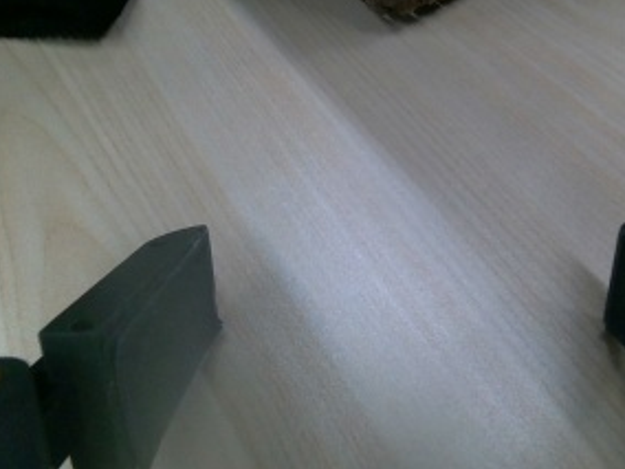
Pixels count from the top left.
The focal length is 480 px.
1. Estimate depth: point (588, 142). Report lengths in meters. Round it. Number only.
0.11
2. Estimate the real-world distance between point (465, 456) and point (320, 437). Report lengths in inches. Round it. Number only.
1
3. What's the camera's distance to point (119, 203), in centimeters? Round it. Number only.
12
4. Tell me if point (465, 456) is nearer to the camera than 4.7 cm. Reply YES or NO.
NO
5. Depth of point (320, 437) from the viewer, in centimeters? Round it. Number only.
9
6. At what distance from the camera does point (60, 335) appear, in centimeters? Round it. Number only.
6
